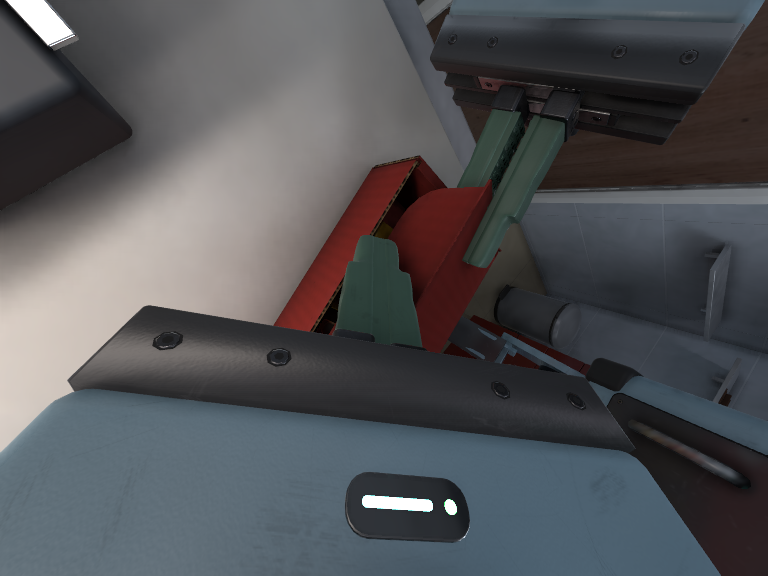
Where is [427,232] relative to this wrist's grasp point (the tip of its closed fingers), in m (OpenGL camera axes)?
(0.028, 0.010, 0.004)

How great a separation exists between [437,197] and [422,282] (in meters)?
0.054

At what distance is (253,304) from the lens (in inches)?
7.68

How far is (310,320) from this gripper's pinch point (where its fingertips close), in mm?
54

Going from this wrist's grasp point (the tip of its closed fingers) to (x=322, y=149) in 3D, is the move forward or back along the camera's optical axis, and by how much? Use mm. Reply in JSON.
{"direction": "forward", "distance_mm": 40}

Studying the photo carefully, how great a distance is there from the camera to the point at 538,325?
146.5cm

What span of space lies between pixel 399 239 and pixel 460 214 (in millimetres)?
40

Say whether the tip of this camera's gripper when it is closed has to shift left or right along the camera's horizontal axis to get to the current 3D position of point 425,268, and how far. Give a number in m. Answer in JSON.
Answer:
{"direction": "right", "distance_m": 0.025}

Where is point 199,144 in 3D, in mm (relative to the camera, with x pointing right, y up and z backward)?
(-103, 80, -158)

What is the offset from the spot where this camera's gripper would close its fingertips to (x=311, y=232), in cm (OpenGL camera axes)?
(-4.7, 2.1, -5.1)

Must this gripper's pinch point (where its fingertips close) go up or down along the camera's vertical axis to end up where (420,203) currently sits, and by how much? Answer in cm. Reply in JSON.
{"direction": "up", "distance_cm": 3.1}

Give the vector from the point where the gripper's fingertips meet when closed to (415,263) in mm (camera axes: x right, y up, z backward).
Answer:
(21, -6, 9)

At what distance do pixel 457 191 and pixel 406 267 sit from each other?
47 millimetres

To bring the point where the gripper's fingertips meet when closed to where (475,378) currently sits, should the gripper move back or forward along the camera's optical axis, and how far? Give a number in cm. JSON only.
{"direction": "back", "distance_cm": 8.4}

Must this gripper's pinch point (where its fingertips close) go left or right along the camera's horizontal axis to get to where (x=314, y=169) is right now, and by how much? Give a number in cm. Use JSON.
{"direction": "left", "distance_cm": 4.2}

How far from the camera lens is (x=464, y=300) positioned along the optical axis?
201 millimetres

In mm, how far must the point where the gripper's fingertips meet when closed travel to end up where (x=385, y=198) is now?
40

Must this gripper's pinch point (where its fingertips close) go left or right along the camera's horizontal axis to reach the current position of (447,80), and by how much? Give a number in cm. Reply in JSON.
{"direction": "right", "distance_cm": 4.1}

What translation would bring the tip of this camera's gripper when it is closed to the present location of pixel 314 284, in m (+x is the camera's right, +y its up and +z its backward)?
(-0.040, -0.016, -0.033)

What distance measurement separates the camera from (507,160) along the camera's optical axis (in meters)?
0.150
